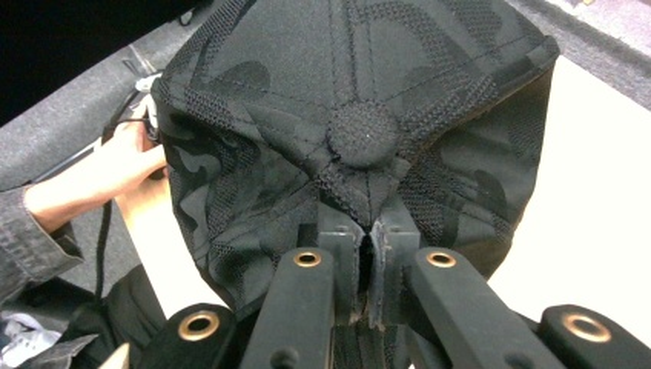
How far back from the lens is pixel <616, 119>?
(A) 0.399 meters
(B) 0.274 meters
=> A
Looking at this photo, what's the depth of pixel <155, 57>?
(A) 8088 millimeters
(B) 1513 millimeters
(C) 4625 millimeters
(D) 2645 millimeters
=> B
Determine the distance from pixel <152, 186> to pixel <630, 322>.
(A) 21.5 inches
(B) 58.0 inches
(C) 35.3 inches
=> A
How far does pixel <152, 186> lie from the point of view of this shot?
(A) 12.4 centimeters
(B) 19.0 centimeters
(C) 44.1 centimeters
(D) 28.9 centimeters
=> C
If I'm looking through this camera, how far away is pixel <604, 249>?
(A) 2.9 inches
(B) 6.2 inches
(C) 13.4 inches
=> C
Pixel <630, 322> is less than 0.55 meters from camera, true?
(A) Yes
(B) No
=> A
